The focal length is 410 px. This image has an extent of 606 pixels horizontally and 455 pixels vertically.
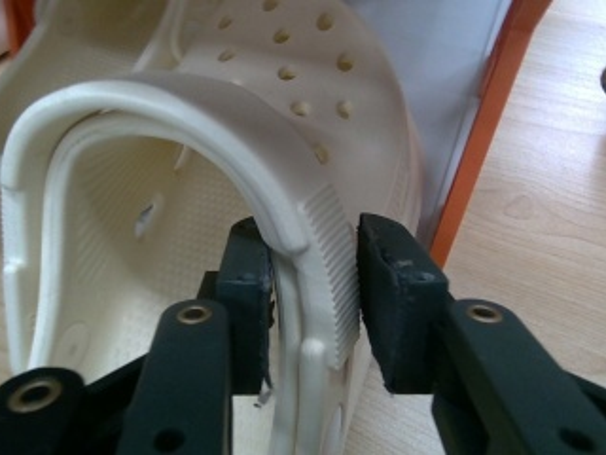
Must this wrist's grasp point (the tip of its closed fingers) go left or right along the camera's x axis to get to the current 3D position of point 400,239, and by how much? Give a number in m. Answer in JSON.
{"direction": "right", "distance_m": 0.018}

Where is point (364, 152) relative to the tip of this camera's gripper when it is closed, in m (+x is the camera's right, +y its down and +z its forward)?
(0.016, -0.030, 0.017)

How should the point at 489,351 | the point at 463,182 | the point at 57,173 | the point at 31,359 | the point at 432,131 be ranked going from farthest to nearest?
the point at 432,131, the point at 463,182, the point at 31,359, the point at 57,173, the point at 489,351

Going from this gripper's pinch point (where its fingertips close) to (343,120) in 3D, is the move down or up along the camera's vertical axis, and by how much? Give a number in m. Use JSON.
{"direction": "up", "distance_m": 0.041}

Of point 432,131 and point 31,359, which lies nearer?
point 31,359

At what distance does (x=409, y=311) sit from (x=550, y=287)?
0.13m

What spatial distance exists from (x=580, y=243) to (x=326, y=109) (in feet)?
0.44

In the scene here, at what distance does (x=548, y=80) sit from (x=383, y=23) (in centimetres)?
10.2

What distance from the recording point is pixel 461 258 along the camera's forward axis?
187 millimetres

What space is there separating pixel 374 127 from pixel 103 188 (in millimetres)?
88

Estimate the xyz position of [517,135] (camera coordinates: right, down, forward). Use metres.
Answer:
(0.112, -0.048, 0.220)

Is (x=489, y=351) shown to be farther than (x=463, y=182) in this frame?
No

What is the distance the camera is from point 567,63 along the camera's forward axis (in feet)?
0.80

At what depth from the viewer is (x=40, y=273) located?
0.392 ft

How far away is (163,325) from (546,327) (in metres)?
0.16

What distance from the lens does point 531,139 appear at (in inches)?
8.60

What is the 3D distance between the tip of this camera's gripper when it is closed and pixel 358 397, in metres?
0.08

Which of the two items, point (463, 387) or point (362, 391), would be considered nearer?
point (463, 387)

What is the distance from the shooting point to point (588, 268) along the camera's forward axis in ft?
0.59

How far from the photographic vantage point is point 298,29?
16.1 cm

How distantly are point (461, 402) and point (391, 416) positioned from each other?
3.84 inches

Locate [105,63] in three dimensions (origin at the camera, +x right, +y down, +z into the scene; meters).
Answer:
(-0.106, -0.088, 0.213)

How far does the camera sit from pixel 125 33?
0.720 feet

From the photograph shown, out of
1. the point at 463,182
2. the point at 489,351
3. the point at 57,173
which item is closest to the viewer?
the point at 489,351

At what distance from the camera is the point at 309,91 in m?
0.14

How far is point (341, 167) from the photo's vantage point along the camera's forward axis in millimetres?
125

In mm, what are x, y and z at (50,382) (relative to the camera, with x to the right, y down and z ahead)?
(-37, 23, 58)
